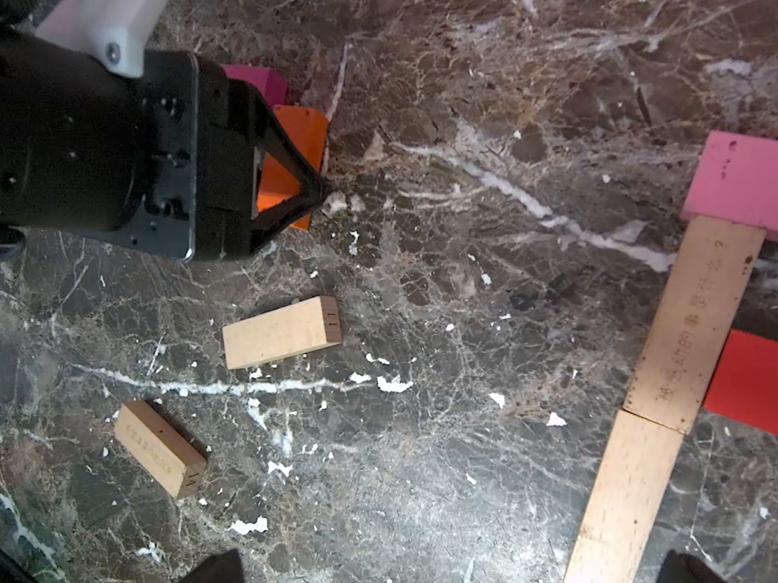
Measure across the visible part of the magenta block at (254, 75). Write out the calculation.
True size ≈ 3.2 cm
Edges: (238, 64), (286, 97)
Size in the image = √((286 - 238)² + (97 - 64)²) = 58 px
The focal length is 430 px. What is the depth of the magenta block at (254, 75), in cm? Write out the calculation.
Depth = focal length · true size / size in the image = 430 · 3.2 / 58 = 23.7 cm
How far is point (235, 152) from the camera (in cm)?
16.2
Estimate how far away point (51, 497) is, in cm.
35.6
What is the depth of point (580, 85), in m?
0.19
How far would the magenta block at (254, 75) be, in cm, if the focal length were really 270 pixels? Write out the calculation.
Depth = focal length · true size / size in the image = 270 · 3.2 / 58 = 14.9 cm
